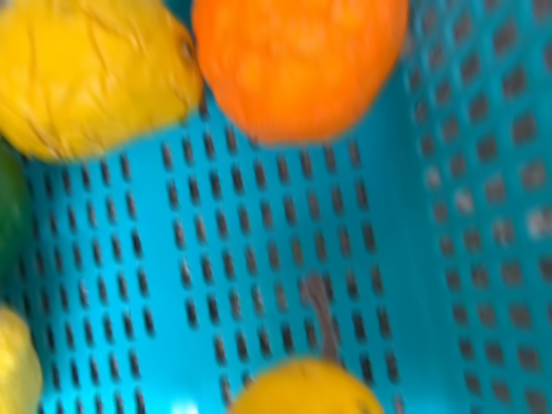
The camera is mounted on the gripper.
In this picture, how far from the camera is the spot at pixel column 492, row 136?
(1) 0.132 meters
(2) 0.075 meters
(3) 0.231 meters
(1) 0.132 meters
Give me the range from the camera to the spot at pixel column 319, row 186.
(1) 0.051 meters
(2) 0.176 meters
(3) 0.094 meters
(2) 0.176 meters
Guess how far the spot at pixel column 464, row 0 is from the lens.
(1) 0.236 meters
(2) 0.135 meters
(2) 0.135 meters
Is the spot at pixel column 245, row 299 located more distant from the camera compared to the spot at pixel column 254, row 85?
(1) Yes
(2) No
(1) Yes
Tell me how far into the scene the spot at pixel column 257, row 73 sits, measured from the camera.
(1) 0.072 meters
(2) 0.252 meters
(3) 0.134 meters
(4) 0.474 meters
(3) 0.134 meters
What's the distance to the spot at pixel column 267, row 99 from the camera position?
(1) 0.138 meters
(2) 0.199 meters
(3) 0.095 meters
(1) 0.138 meters
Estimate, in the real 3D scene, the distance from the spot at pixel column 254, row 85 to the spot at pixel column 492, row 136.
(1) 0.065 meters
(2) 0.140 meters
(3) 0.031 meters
(1) 0.065 meters
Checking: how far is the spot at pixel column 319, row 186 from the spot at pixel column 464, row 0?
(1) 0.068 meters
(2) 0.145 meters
(1) 0.068 meters
